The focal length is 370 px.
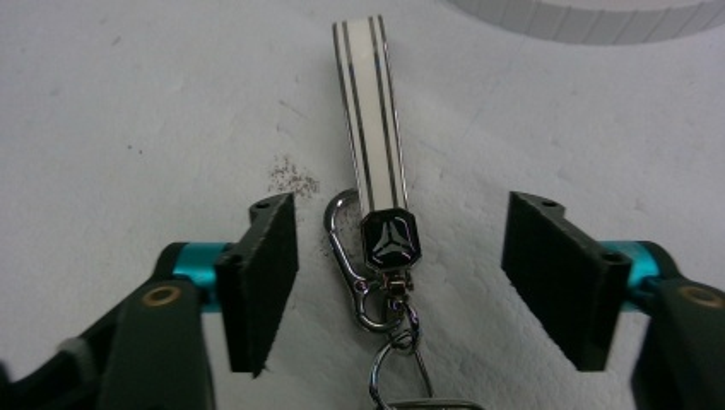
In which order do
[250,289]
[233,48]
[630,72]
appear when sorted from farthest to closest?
[233,48] → [630,72] → [250,289]

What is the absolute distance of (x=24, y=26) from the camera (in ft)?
0.54

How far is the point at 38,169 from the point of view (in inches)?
5.54

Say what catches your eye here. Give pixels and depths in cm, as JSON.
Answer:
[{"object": "keychain", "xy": [377, 161], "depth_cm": 11.3}, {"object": "metal clip", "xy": [351, 263], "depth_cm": 11.5}]

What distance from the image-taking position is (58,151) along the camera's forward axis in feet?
0.47

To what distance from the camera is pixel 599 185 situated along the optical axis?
0.383 ft

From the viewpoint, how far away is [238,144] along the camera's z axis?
135mm

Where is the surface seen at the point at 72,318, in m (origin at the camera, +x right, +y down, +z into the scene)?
(-0.095, 0.037, 0.121)

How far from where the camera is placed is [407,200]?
122mm

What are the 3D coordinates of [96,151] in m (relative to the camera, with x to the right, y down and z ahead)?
(-0.101, -0.021, 0.141)

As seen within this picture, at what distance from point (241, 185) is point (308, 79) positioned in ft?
0.16

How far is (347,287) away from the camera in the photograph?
0.12 meters

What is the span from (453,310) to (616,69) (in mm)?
102

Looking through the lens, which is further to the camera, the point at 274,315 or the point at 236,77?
the point at 236,77

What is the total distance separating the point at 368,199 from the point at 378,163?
0.01 meters

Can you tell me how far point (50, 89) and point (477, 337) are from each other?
190mm

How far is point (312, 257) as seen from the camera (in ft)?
0.39

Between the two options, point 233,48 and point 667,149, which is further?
point 233,48
